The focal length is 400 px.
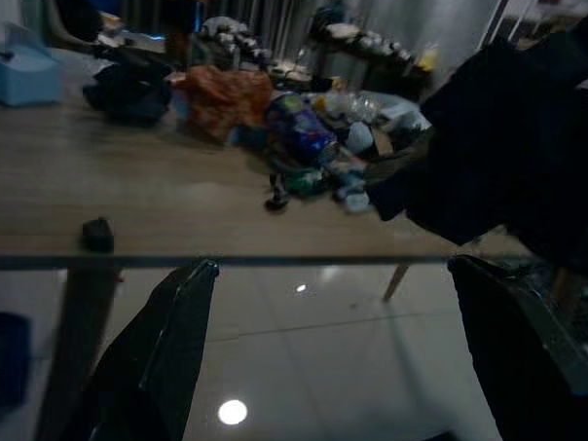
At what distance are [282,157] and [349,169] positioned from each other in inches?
3.53

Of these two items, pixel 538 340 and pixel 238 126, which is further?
pixel 238 126

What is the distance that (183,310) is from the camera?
83 mm

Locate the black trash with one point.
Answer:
(515, 151)

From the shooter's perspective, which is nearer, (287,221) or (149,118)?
(287,221)

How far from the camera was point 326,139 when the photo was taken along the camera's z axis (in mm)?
500

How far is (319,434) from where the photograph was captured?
3.218 feet

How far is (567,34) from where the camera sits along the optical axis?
0.132 m

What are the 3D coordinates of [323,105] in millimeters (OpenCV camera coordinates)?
(52, -198, 680)

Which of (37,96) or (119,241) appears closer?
(119,241)

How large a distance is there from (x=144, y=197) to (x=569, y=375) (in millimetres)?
373

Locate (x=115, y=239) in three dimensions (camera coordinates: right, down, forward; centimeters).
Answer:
(-14.0, 1.5, 31.7)

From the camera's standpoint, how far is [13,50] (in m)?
0.479

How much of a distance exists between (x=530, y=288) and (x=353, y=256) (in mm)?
301

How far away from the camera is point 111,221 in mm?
336

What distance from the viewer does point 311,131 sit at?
19.66 inches

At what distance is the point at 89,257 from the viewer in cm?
29.2

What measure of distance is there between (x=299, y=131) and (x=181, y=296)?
43.7 centimetres
